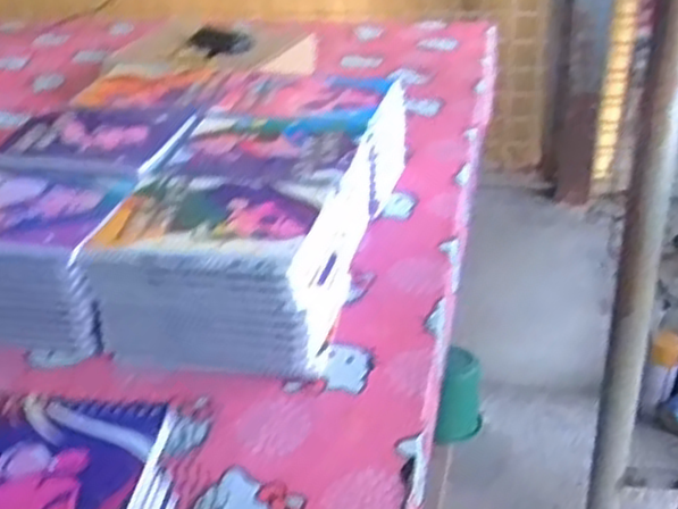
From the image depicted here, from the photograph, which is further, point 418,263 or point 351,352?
point 418,263

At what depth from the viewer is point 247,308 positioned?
2.465 ft

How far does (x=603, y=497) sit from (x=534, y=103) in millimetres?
819

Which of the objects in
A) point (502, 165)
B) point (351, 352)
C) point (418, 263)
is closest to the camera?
point (351, 352)

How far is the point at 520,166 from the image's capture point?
2.02 m

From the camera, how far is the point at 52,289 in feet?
2.60

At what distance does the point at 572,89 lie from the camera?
6.200ft

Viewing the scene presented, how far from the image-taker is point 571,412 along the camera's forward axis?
2.15 metres

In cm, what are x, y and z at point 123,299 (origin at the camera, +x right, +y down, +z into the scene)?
(-19.3, 4.0, 77.6)

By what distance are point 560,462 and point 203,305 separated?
145.5 centimetres

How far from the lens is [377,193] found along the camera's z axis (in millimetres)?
1057

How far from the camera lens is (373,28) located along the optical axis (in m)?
1.80

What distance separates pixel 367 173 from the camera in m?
1.01

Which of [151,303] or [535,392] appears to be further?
[535,392]

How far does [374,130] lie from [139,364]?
402mm

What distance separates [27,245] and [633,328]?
114.2cm

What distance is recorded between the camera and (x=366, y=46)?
5.239 feet

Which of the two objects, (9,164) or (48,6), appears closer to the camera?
(9,164)

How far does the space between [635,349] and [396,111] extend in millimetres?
757

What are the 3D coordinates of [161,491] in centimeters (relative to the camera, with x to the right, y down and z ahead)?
(-9.0, 12.0, 43.9)

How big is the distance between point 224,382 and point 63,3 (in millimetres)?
1573

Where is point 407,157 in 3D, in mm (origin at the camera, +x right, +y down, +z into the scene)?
(89, -128, 1152)

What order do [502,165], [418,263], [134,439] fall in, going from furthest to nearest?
[502,165] → [418,263] → [134,439]
